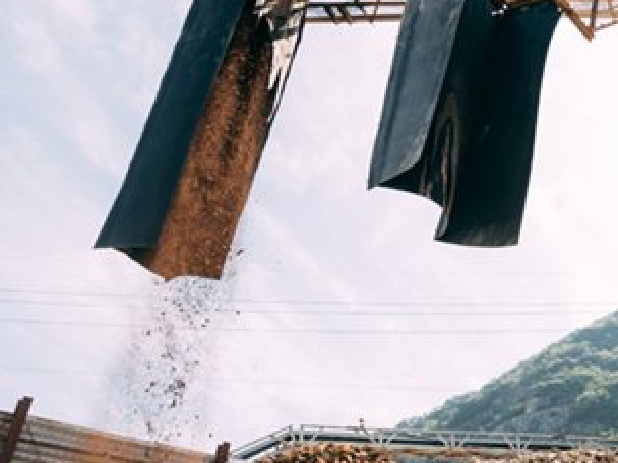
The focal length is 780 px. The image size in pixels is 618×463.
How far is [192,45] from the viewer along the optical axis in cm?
1065

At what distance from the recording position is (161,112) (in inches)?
410

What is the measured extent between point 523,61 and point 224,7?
384 cm

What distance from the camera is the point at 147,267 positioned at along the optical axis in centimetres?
1020

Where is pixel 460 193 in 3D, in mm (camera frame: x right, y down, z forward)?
(1934, -478, 9744)

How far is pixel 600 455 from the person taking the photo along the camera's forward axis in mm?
6389

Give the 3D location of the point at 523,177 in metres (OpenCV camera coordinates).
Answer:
(2.82, -0.72, 9.95)

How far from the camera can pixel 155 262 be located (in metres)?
10.1

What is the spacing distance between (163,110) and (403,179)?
3347mm

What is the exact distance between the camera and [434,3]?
8.94 meters

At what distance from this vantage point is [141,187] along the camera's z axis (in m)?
10.2

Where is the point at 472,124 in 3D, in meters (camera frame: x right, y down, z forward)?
(2.07, -1.35, 9.65)

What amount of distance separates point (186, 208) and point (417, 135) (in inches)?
126

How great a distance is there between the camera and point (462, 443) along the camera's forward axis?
72.4 feet

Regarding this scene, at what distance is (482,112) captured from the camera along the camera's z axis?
9.86 metres
